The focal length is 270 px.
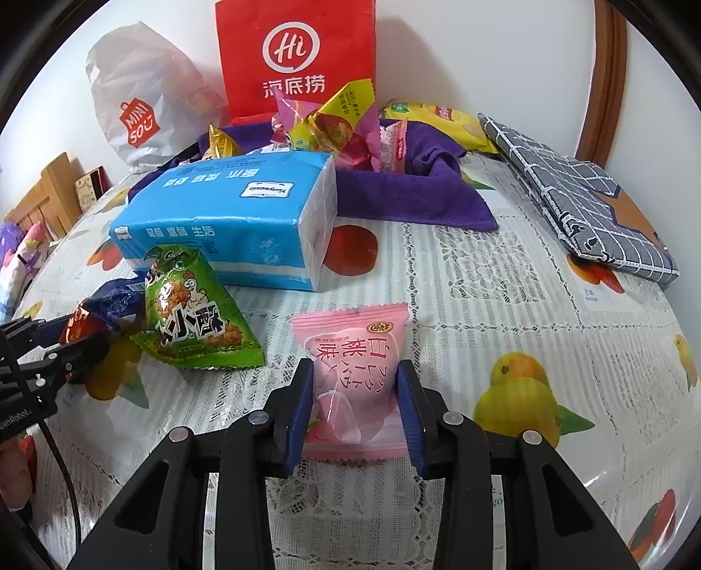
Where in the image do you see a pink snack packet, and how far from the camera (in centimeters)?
(353, 373), 10.2 centimeters

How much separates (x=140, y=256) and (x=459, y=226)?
24.4 centimetres

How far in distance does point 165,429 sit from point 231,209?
118mm

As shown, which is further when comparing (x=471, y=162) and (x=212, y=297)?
(x=471, y=162)

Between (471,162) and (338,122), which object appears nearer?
(338,122)

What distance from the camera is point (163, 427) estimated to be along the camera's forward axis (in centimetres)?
10.0

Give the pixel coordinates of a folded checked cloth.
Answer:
(583, 206)

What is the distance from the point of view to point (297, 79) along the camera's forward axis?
278 mm

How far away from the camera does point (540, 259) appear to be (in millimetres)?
179

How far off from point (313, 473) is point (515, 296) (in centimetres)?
15.6

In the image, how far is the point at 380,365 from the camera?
10.4cm

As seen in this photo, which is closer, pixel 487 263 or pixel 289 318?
pixel 289 318

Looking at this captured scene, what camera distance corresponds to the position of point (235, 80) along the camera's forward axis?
0.905ft

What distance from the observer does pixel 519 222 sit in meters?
0.212

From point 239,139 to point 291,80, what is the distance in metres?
0.121

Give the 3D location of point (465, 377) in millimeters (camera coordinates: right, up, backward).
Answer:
(55, -40, -123)

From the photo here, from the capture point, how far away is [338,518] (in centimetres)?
8.0

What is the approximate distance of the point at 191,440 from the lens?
0.199ft

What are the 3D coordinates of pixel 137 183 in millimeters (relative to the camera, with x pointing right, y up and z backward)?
(-257, 134, -217)
